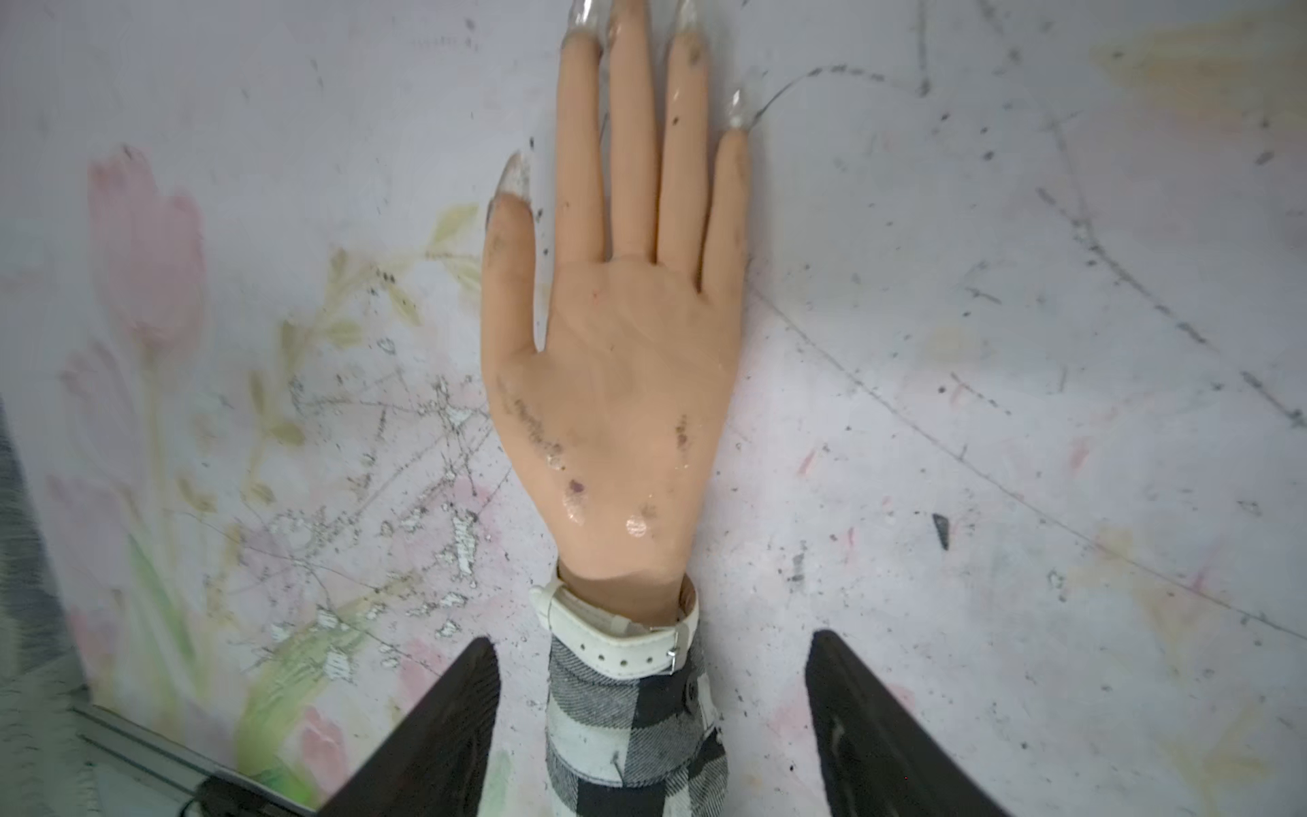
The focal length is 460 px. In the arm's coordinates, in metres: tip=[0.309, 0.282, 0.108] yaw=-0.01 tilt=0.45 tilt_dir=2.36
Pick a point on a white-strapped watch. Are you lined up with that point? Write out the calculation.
White-strapped watch: pixel (628, 651)
Where the gripper would land: (728, 498)
Gap right in the image ≈ -0.023 m
Gap up in the image ≈ -0.035 m
Image right, in the arm's axes = (cos(yaw), sin(yaw)) = (cos(-0.01), sin(-0.01)) = (1.000, -0.010)
Image up, in the arm's axes = (-sin(yaw), cos(yaw)) = (0.010, 1.000)
Move = gap right × image right + gap up × image up = -0.023 × (1.000, -0.010) + (-0.035) × (0.010, 1.000) = (-0.023, -0.035) m
New position = tip + move = (0.309, 0.282) + (-0.023, -0.035) = (0.286, 0.247) m
Length of the move = √((-0.023)² + (-0.035)²) = 0.042 m
Lined up (within 0.02 m)? 0.042 ≥ 0.02, so no
